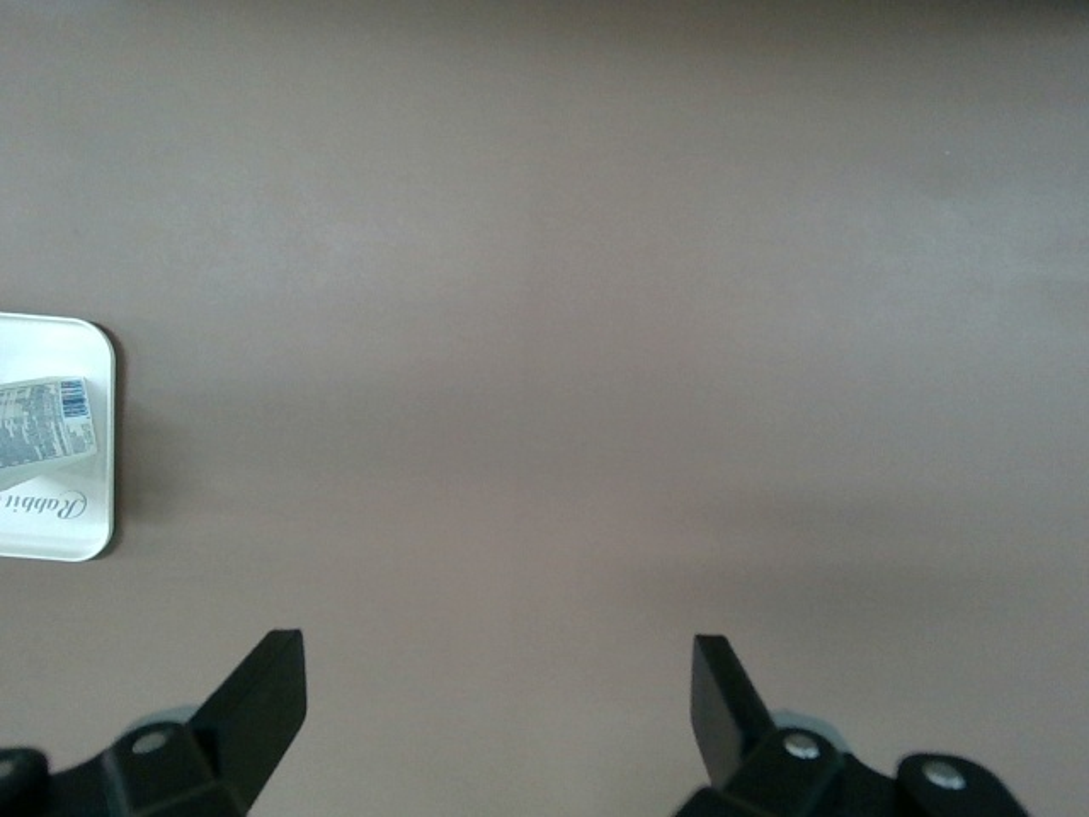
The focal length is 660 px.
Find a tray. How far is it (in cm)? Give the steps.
Pixel: (68, 537)
Edge pixels: (58, 317), (58, 560)
Span in the image = 560 - 317 = 243 px
Physical span ≈ 22.1 cm
Distance = focal length × physical span / span in the image = 660 × 22.1 / 243 = 60.0 cm
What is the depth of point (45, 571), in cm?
60.4
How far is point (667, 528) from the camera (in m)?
0.595
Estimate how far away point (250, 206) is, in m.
0.567
